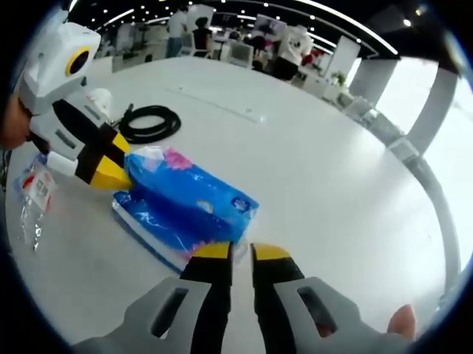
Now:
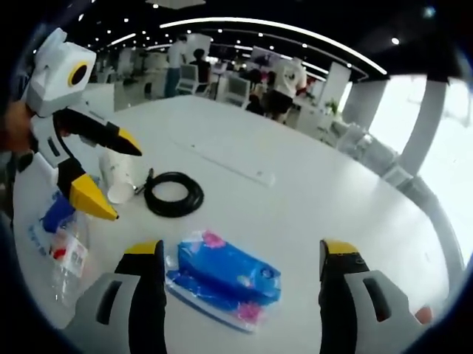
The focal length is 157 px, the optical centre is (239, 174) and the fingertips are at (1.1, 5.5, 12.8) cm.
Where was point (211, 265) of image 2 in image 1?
[168, 186]
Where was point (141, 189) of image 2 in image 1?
[118, 123]
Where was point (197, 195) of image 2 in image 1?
[173, 122]
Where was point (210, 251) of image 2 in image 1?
[170, 172]
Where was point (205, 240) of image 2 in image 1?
[167, 159]
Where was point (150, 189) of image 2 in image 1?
[127, 121]
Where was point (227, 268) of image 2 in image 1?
[188, 192]
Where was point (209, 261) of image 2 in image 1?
[167, 182]
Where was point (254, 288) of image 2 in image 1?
[218, 216]
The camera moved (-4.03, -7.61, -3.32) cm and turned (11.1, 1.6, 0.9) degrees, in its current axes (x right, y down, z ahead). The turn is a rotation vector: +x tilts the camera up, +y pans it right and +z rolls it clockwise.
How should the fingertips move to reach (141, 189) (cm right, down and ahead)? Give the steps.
In image 1: (118, 123)
Lens distortion: too large to triangulate
Estimated depth ≈ 25.1 cm
Right of the camera ≈ -18.4 cm
Down from the camera ≈ 3.0 cm
Offset = (right, down, depth) − fingertips = (-18.4, 3.0, 25.1) − (1.1, 5.5, 12.8) = (-19.5, -2.5, 12.3) cm
Between the fingers? no
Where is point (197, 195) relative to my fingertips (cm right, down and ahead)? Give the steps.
In image 1: (173, 122)
Lens distortion: too large to triangulate
Estimated depth ≈ 27.9 cm
Right of the camera ≈ -7.8 cm
Down from the camera ≈ 3.9 cm
Offset = (right, down, depth) − fingertips = (-7.8, 3.9, 27.9) − (1.1, 5.5, 12.8) = (-8.9, -1.6, 15.1) cm
Between the fingers? no
